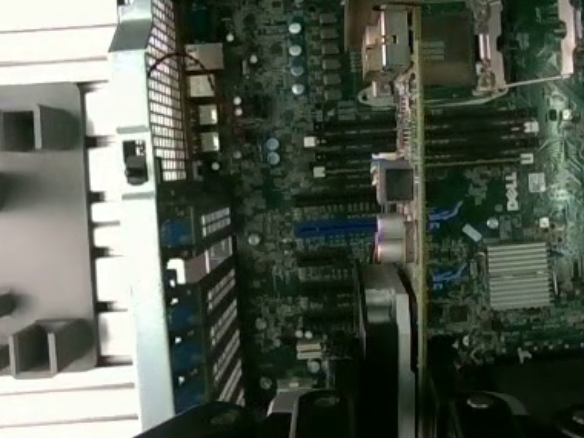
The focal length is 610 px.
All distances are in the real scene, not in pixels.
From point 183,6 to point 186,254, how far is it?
0.583 feet

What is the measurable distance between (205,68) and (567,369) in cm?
30.2

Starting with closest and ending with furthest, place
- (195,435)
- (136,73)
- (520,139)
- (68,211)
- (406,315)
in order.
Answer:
(195,435) → (406,315) → (136,73) → (520,139) → (68,211)

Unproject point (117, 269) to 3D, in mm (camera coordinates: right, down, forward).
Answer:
(-124, 36, 453)

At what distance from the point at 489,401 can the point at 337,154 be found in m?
0.309

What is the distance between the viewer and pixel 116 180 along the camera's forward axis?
44.8cm

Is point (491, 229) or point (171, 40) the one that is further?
point (491, 229)

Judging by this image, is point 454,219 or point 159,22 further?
point 454,219

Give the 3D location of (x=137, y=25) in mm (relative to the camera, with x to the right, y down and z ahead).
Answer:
(-71, -89, 281)

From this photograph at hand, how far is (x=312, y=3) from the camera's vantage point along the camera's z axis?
404 mm

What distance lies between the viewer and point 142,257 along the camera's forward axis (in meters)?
0.277

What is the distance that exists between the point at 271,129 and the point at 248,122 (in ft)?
0.054

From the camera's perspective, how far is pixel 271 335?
427 millimetres

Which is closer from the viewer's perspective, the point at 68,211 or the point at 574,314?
the point at 574,314

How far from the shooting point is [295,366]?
42.5cm

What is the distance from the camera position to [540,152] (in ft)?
1.308

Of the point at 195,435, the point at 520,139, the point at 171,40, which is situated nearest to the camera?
the point at 195,435

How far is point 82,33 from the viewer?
441 millimetres

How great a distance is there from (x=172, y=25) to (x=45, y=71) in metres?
0.128

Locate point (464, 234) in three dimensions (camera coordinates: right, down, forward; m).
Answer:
(0.119, 0.011, 0.408)

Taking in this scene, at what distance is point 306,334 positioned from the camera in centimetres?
41.3

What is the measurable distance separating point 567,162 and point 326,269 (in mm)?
182

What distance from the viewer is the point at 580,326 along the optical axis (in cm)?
40.7
